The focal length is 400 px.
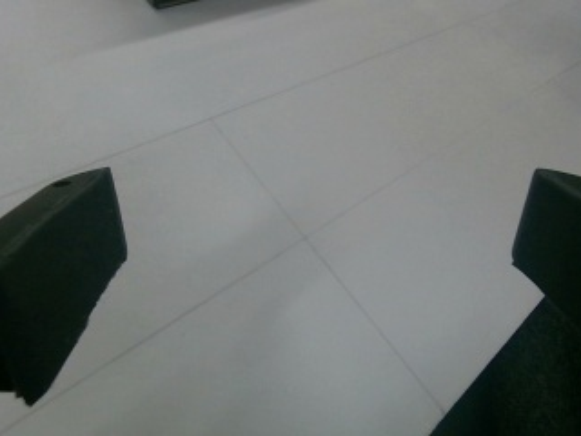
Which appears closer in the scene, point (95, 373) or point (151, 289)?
point (95, 373)

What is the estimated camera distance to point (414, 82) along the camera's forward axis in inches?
11.86

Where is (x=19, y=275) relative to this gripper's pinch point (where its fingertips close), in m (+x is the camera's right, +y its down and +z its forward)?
(-0.046, 0.013, -0.049)

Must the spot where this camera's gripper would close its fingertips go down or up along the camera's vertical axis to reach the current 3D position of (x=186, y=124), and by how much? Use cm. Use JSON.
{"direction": "up", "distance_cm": 4.9}

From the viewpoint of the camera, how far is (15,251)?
0.058 meters

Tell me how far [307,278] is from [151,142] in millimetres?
112

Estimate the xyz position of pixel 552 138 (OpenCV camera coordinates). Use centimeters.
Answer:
(21.0, -6.3, 31.1)

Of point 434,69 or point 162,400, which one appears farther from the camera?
point 434,69

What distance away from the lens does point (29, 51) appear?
22.7 cm

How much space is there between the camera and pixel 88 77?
0.228 meters

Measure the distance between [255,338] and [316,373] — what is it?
0.104 feet

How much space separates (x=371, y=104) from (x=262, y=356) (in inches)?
7.37

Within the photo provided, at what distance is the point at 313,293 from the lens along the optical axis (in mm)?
195

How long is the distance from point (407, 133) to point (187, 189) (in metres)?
0.155

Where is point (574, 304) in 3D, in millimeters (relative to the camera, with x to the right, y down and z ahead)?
(53, 16, 73)

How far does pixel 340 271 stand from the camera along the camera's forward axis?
0.205 meters

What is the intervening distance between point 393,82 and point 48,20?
23.3 centimetres

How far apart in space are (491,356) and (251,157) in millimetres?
168

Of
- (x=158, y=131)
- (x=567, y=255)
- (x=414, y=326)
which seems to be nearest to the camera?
(x=567, y=255)

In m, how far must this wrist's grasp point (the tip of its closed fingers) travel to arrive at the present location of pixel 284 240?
0.100

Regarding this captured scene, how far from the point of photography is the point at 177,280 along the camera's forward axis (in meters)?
0.181

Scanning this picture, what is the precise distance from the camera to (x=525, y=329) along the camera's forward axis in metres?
0.217

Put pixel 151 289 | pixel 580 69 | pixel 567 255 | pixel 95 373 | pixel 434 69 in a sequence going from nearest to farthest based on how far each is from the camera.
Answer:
pixel 567 255 → pixel 95 373 → pixel 151 289 → pixel 434 69 → pixel 580 69

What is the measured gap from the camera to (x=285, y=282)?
0.638ft

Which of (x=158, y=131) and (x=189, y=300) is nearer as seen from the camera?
(x=189, y=300)

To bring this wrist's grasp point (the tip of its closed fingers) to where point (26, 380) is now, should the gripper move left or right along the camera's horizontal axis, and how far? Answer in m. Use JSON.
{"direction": "left", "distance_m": 0.046}

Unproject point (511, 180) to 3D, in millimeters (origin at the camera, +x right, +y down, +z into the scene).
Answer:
(155, -26, 274)
